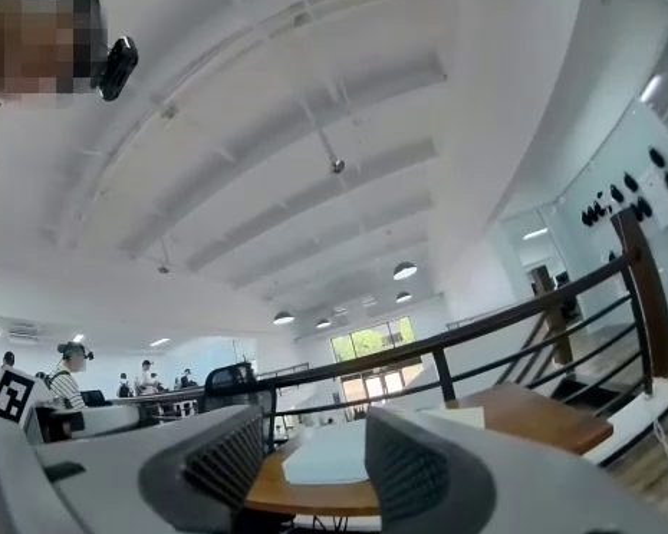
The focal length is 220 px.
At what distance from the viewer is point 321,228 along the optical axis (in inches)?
193.03

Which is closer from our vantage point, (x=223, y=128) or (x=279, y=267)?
(x=223, y=128)

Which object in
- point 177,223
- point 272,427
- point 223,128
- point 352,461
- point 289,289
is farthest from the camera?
point 289,289

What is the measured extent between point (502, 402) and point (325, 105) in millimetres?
3171

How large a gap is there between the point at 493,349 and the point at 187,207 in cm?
451.0

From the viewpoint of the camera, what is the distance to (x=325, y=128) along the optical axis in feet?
8.90

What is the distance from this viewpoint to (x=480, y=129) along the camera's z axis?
2.15 metres

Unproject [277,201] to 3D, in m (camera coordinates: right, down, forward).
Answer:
(-0.989, -1.197, 3.812)

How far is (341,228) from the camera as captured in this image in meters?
5.18

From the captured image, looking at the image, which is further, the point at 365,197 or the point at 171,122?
the point at 365,197

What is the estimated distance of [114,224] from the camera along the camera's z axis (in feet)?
8.17

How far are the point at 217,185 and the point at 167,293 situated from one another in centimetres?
304.1

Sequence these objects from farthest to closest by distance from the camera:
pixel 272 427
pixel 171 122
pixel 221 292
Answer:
pixel 221 292, pixel 171 122, pixel 272 427

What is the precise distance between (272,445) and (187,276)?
16.154 ft

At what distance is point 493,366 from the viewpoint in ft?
2.99

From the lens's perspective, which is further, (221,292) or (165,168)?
(221,292)

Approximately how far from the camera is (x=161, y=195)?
8.552ft

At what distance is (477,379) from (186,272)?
18.539 ft

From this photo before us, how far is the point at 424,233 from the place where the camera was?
5.95 m

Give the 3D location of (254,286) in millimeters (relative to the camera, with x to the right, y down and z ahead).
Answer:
(-2214, 515, 5812)

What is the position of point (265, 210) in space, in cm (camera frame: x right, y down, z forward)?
(-125.7, -107.6, 389.2)

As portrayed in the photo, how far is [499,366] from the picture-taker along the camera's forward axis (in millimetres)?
897

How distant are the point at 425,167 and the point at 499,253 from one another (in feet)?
6.58
